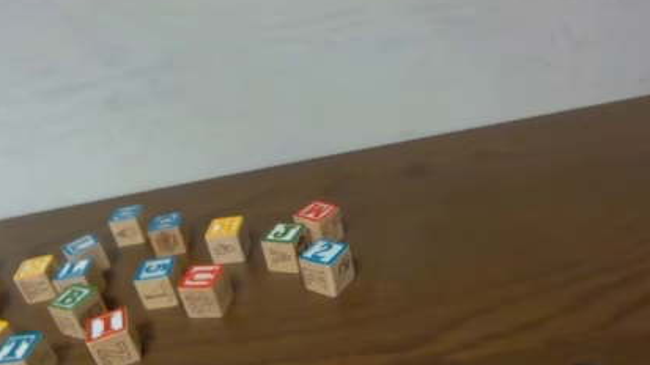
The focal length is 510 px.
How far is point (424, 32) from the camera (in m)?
0.546
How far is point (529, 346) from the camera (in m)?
0.306
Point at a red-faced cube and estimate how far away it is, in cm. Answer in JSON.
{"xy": [206, 290], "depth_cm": 37.9}
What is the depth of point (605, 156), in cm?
48.4
